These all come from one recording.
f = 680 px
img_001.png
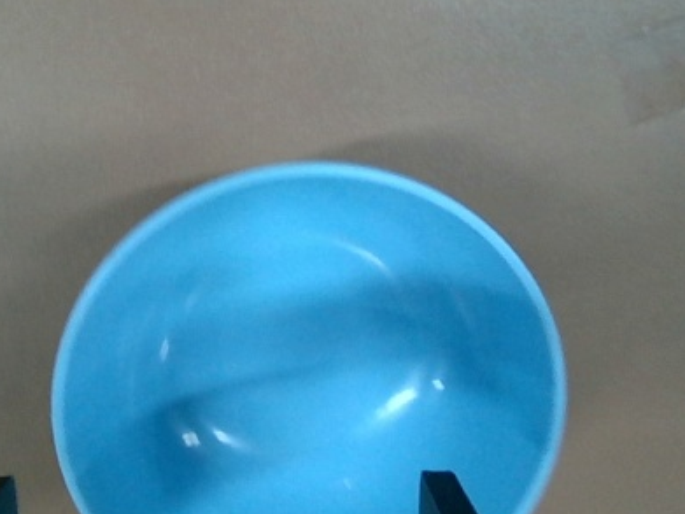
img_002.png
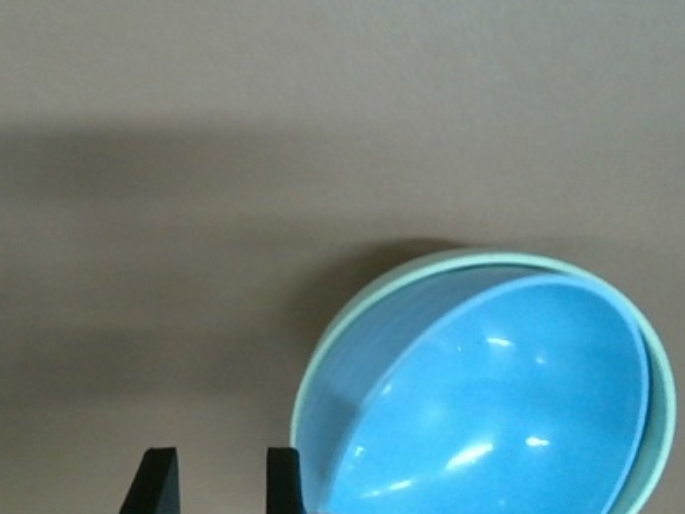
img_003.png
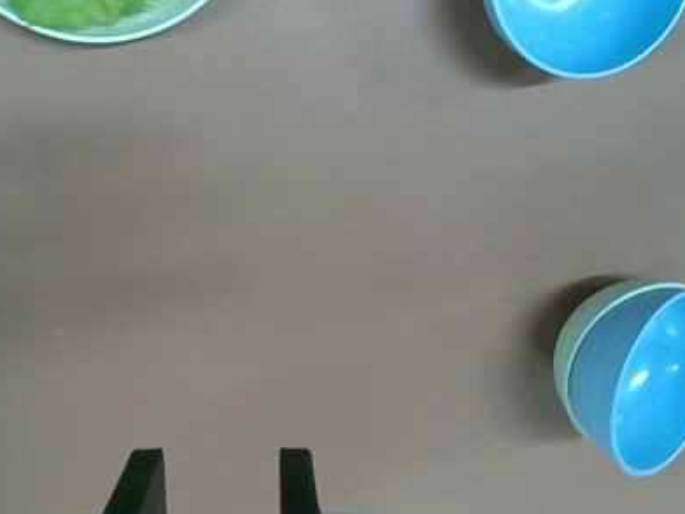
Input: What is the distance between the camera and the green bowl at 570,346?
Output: 20.0 inches
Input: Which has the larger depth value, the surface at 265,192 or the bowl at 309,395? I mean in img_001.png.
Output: the bowl at 309,395
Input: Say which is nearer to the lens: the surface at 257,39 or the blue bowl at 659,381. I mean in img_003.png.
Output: the surface at 257,39
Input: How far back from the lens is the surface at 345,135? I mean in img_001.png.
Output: 8.5 inches
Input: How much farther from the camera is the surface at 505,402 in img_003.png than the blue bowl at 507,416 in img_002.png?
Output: 11.3 inches
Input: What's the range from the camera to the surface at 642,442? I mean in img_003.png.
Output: 21.1 inches
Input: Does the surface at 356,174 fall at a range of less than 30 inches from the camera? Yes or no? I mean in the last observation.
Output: yes
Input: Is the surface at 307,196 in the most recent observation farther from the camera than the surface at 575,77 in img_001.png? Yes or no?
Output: yes
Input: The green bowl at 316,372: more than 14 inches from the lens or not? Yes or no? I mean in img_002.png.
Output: no
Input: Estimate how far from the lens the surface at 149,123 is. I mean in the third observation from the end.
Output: 8.1 inches
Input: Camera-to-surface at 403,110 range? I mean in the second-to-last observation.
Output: 10.3 inches
